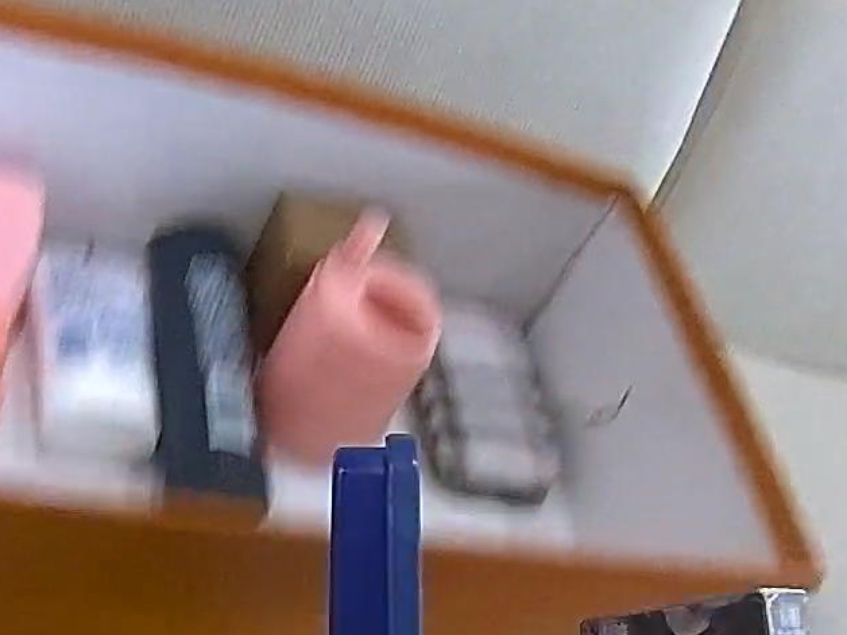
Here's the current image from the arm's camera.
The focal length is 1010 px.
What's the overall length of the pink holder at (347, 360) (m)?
0.090 meters

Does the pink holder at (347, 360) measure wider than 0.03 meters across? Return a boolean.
true

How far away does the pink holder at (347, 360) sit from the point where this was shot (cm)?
37.6 centimeters

